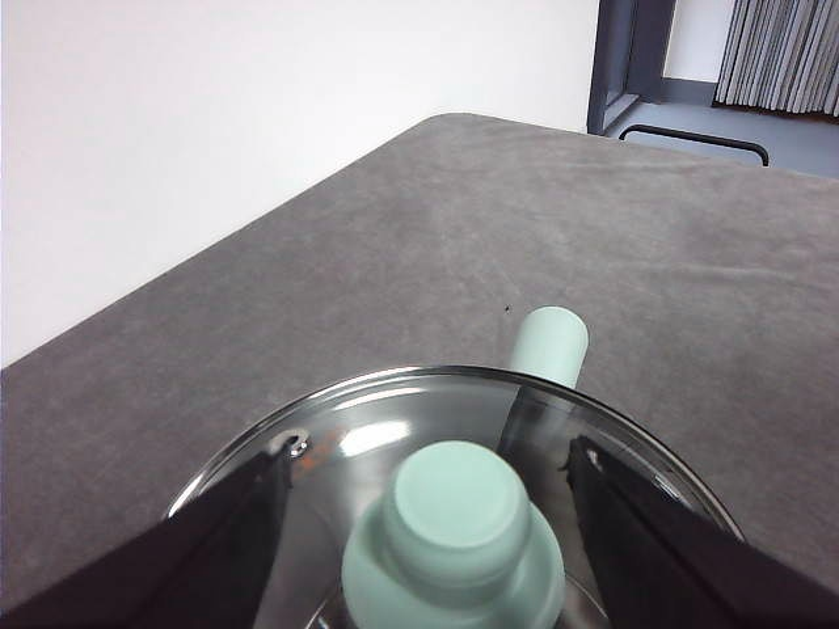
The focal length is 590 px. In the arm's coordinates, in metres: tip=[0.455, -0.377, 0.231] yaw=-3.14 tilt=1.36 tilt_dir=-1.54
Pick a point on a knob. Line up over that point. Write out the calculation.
Knob: pixel (455, 535)
Going straight down, the gripper lands at: (437, 475)
Offset right in the picture ≈ 0.003 m
Offset up in the picture ≈ -0.014 m
Picture right, in the arm's axes = (cos(yaw), sin(yaw)) = (cos(-3.14), sin(-3.14)) = (-1.000, -0.002)
Picture up, in the arm's axes = (-sin(yaw), cos(yaw)) = (0.002, -1.000)
Move = offset right · picture right + offset up · picture up = 0.003 · (-1.000, -0.002) + (-0.014) · (0.002, -1.000) = (-0.003, 0.014) m
New position = tip + move = (0.455, -0.377) + (-0.003, 0.014) = (0.452, -0.363) m
Distance to move = √((-0.003)² + 0.014²) = 0.014 m
Lined up before the move (within 0.02 m)? 0.014 < 0.02, so yes
